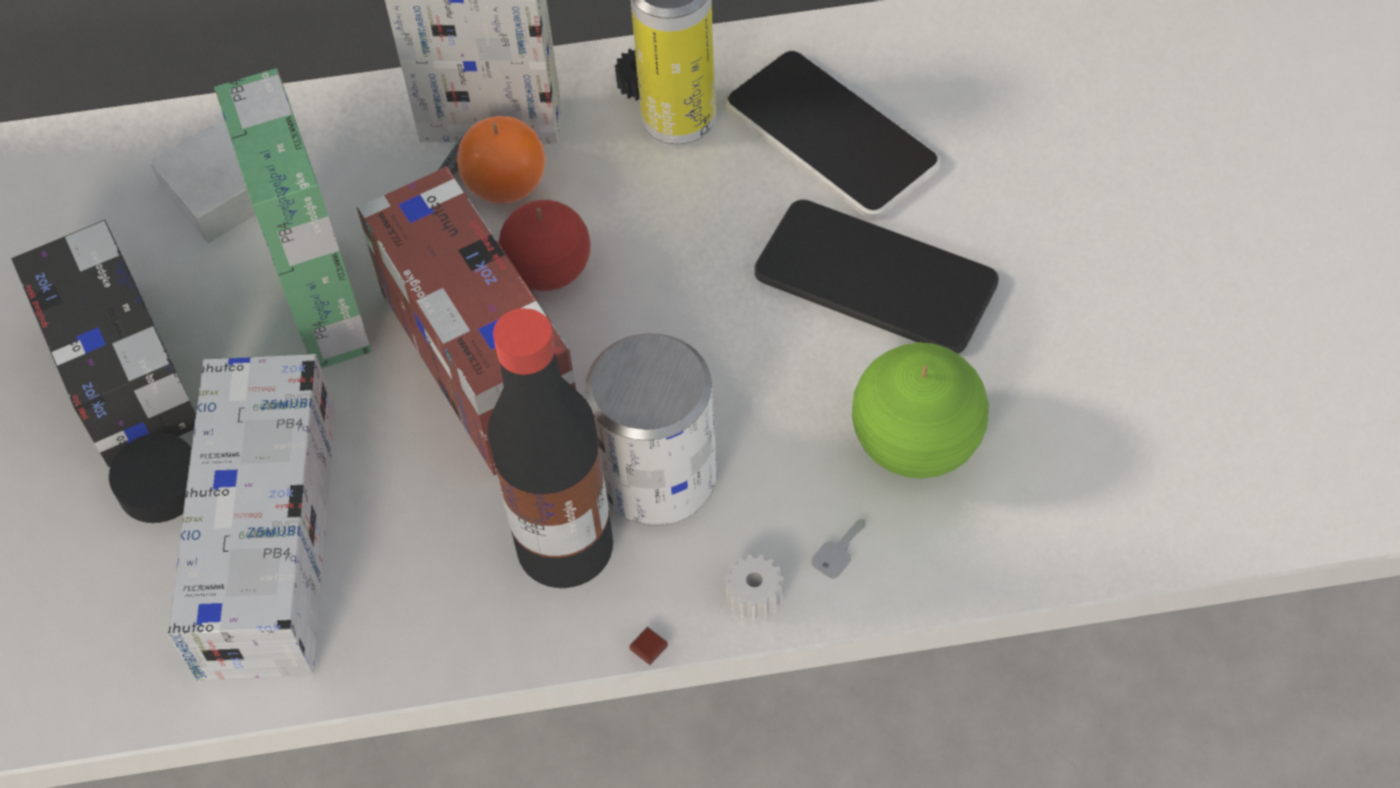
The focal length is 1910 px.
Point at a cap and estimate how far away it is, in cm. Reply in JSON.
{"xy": [151, 477], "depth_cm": 119.4}
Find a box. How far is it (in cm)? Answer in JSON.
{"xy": [254, 519], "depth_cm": 112.2}
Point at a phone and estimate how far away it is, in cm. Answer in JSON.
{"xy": [877, 275], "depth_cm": 127.2}
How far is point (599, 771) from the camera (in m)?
1.83
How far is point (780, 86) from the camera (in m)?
1.36
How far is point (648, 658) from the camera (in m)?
1.13
